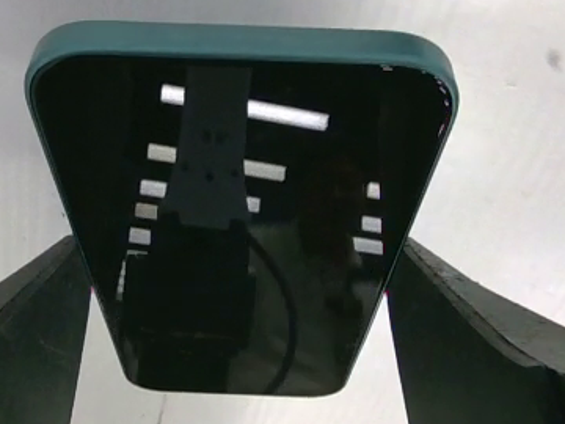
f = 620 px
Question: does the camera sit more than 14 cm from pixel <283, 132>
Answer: no

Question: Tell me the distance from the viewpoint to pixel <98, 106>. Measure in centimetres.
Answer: About 9.8 cm.

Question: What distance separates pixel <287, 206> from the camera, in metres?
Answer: Somewhere near 0.121 m.

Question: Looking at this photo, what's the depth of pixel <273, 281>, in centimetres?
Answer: 14.2 cm from the camera.

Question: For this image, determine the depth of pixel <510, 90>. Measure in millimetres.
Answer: 185 mm from the camera.

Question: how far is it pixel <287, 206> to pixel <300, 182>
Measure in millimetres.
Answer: 7 mm or so.

